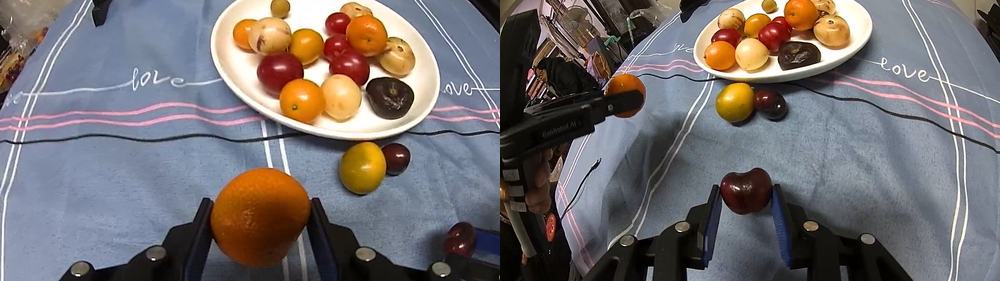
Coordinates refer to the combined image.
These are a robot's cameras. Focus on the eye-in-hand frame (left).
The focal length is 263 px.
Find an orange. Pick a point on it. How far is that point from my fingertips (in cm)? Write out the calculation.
Where the fingertips would meet: pixel (258, 205), depth ≈ 13.1 cm
Orange: pixel (260, 217), depth ≈ 9.6 cm
Forward = object depth - fingertip depth = 9.6 - 13.1 = -3.5 cm
Right of the fingertips ≈ 0.1 cm
Down from the fingertips ≈ -0.4 cm
Total distance = √(forward² + right² + down²) = √((-3.5)² + 0.1² + (-0.4)²) = 3.5 cm
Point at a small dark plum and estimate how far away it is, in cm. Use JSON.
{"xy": [397, 158], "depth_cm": 19.5}
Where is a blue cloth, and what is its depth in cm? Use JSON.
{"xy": [110, 173], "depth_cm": 20.6}
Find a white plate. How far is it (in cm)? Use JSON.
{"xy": [427, 67], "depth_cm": 25.0}
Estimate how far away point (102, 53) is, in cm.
29.6
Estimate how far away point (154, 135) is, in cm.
22.9
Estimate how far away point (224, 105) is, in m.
0.250
